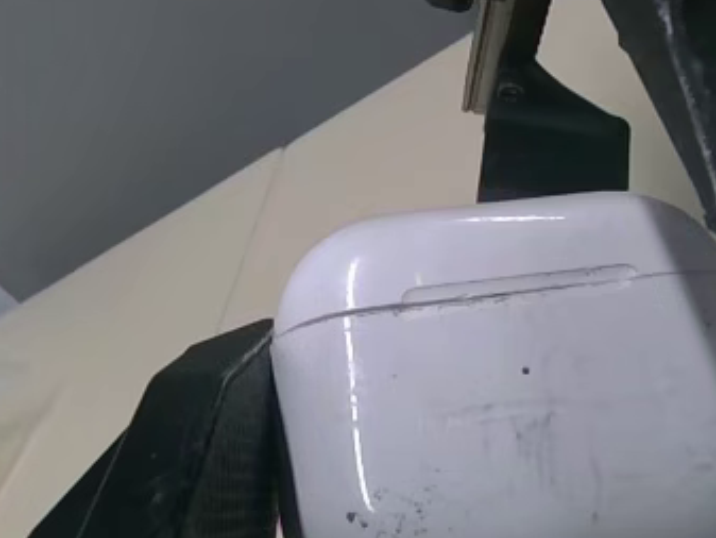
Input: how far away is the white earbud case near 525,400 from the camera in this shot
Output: around 8 cm
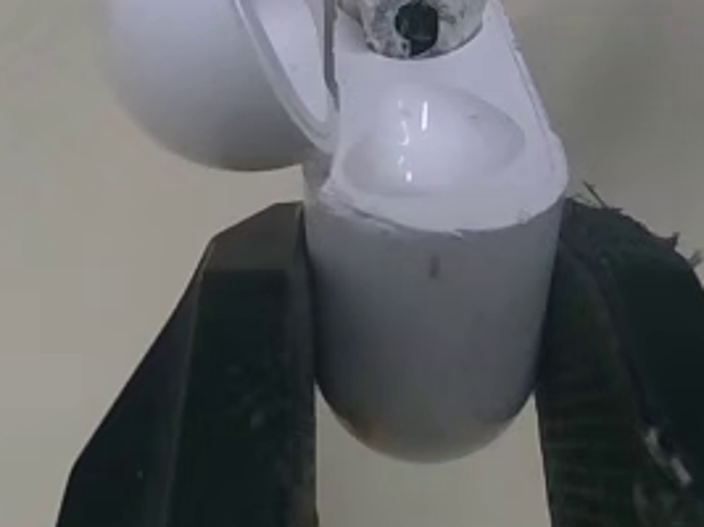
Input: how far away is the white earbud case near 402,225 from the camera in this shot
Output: around 7 cm
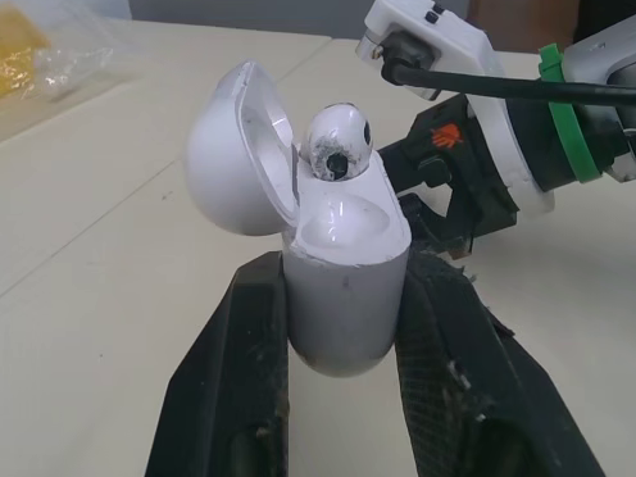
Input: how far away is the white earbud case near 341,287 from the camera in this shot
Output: around 8 cm
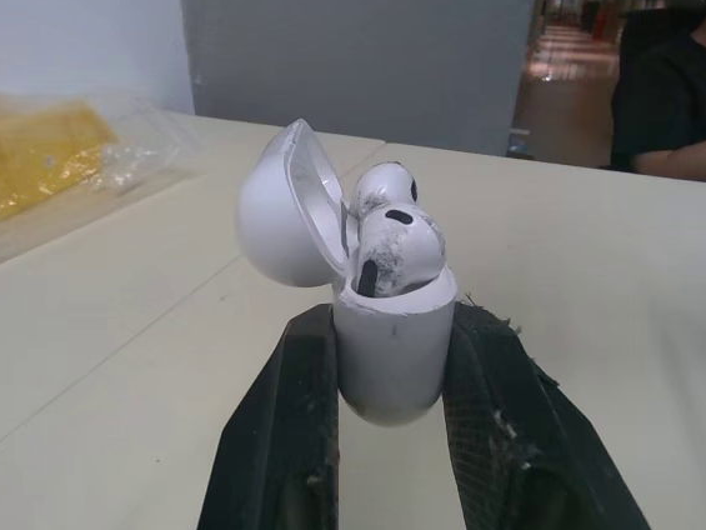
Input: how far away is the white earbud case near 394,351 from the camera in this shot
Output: around 8 cm
